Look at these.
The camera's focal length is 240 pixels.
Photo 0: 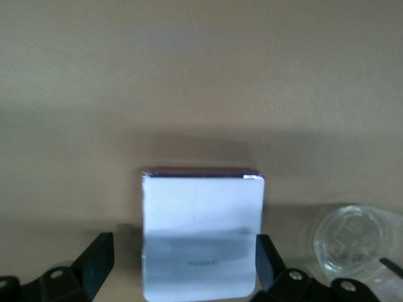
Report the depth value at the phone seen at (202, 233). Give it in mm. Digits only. 155
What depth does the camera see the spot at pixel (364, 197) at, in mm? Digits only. 179
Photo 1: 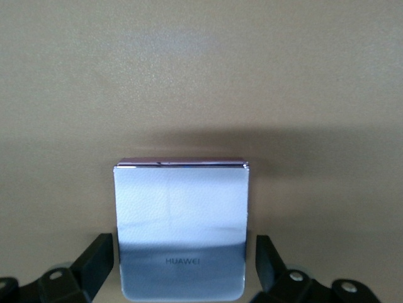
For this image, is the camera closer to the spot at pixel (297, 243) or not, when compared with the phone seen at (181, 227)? No
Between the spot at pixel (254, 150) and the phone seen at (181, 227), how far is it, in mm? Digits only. 60
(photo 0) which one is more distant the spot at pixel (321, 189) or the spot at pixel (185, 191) spot at pixel (321, 189)
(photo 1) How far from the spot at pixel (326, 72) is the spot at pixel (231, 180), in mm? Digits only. 80
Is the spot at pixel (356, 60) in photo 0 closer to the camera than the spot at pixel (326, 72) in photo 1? No
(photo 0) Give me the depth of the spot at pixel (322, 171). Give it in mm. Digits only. 172
